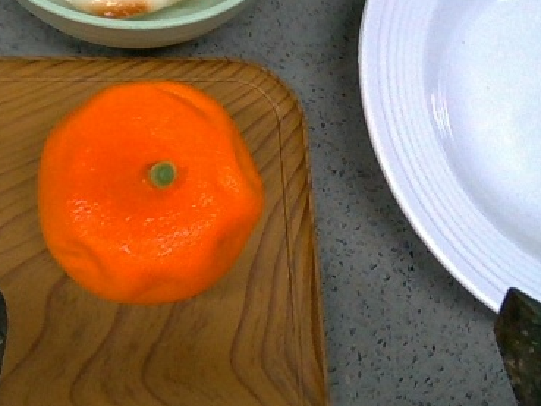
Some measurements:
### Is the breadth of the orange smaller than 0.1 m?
Yes

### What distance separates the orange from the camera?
0.171 m

